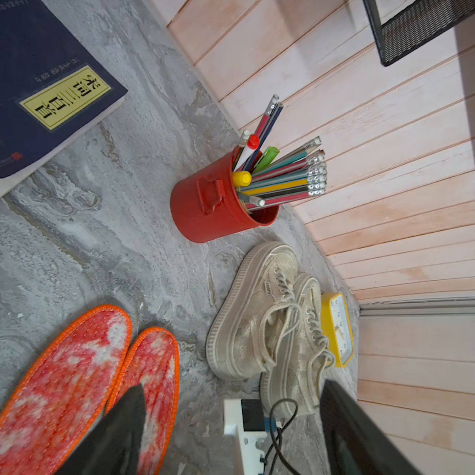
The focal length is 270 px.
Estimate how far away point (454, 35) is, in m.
0.36
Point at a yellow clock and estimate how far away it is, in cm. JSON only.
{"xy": [336, 323], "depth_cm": 58.8}
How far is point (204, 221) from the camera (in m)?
0.33
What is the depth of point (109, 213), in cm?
29.7
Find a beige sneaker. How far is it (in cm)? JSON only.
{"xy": [257, 315], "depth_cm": 37.0}
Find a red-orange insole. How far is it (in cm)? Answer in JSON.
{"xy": [59, 398], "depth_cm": 22.8}
